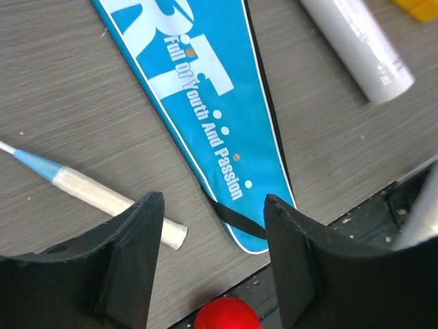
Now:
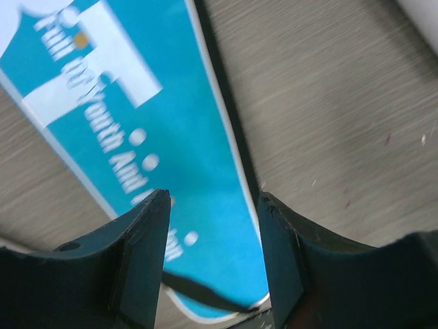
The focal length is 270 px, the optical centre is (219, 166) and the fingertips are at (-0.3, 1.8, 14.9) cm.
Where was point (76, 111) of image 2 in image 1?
[181, 92]
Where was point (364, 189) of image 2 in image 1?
[337, 164]
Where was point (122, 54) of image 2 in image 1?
[212, 65]
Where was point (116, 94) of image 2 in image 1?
[206, 86]
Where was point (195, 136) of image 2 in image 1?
[250, 119]
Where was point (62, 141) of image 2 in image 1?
[170, 110]
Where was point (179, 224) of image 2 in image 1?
[241, 174]
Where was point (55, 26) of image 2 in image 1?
[176, 42]
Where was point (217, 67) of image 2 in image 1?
[264, 81]
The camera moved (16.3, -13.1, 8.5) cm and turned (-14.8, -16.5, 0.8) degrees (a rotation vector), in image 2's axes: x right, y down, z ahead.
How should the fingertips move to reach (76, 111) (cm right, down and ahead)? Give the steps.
Same point in image 1: (181, 92)
Lens distortion: small
Without the rotation = (181, 92) rotated by (14.8, 16.5, -0.8) degrees = (258, 9)
Shift in x = 258 - 76 = 182 px
Pixels from centre = 258 - 219 = 39 px
Depth = (focal length * move right - pixels from centre * move ahead) / shift = (270 * 16.3 - 39 * 8.5) / 182 = (4401 - 331.5) / 182 = 4069.5 / 182 = 22.4 cm
Right of the camera ≈ -12.1 cm
Down from the camera ≈ -4.6 cm
From the fingertips = (right, down, depth) - fingertips = (-12.1, -4.6, 22.4) - (-0.3, 1.8, 14.9) = (-11.8, -6.4, 7.5) cm
Between the fingers? no
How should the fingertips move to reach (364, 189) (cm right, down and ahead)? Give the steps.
Same point in image 1: (337, 164)
Lens distortion: small
Without the rotation = (337, 164) rotated by (14.8, 16.5, -0.8) degrees = (454, 81)
Shift in y = 81 - 189 = -108 px
Pixels from centre = 81 - 166 = -85 px
Depth = (focal length * move down - pixels from centre * move ahead) / shift = (270 * (-13.1) - (-85) * 8.5) / (-108) = (-3537 - (-722.5)) / (-108) = -2814.5 / (-108) = 26.1 cm
Right of the camera = (x - centre x) * depth / focal length = (364 - 219) * 26.1 / 270 = 14.0 cm
Down from the camera = (y - centre y) * depth / focal length = (189 - 166) * 26.1 / 270 = 2.2 cm
From the fingertips = (right, down, depth) - fingertips = (14.0, 2.2, 26.1) - (-0.3, 1.8, 14.9) = (14.3, 0.4, 11.2) cm
Between the fingers? no
